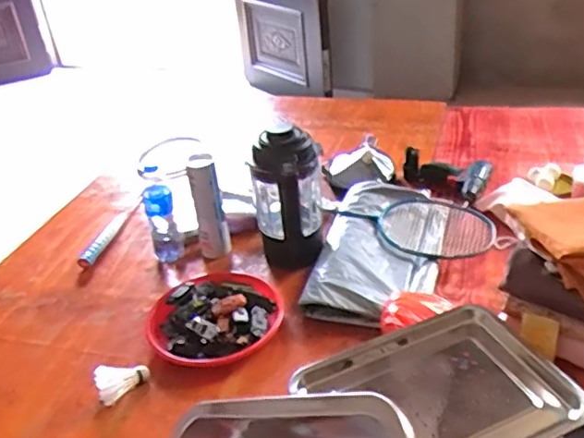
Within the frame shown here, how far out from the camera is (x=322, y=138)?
72.36 inches

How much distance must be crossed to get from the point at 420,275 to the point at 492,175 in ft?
1.435

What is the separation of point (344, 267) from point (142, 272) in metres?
0.451

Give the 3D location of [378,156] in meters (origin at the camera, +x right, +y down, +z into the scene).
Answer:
(0.223, -0.161, 1.599)

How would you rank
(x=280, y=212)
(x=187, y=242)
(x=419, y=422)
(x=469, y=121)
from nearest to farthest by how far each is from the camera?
(x=419, y=422)
(x=280, y=212)
(x=187, y=242)
(x=469, y=121)

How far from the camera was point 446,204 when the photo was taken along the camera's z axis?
4.567 feet

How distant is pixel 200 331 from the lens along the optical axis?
1.105 m

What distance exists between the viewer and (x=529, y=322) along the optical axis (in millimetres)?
1002

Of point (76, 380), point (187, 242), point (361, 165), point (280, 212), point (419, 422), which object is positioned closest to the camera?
point (419, 422)

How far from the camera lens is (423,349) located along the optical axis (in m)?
0.943

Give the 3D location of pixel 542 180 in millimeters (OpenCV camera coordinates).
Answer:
(586, -90, 1446)

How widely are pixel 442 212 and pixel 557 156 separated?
45.4 centimetres

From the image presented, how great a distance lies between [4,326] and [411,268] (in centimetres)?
81.6

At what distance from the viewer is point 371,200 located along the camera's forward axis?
1.430 meters

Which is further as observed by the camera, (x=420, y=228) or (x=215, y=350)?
(x=420, y=228)

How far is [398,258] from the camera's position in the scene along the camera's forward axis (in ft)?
4.173

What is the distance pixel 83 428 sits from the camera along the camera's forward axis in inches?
39.77

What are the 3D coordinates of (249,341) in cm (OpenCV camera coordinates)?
(-7.6, 21.8, 110.0)

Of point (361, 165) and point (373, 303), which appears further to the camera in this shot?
point (361, 165)

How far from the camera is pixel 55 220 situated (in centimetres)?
158.8

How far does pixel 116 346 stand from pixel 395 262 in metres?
0.565

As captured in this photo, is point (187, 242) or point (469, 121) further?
point (469, 121)

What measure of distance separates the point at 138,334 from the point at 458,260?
656mm
